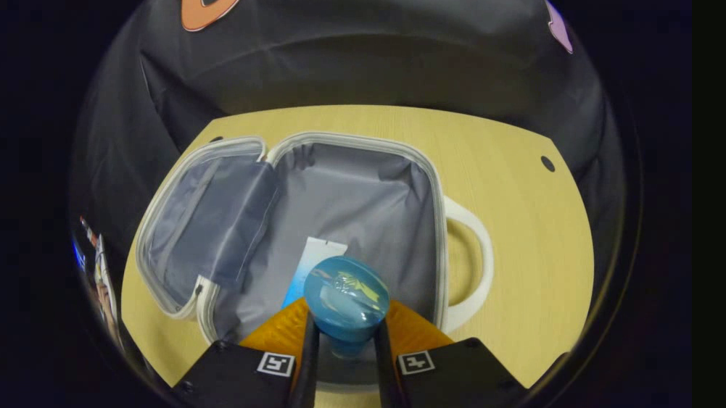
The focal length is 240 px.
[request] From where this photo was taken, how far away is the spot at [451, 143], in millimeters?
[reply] It's roughly 384 millimeters from the lens.
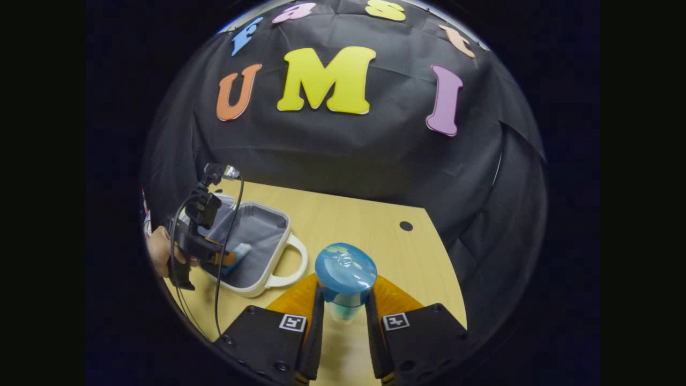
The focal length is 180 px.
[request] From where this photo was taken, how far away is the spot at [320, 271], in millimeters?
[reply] It's roughly 90 millimeters from the lens.
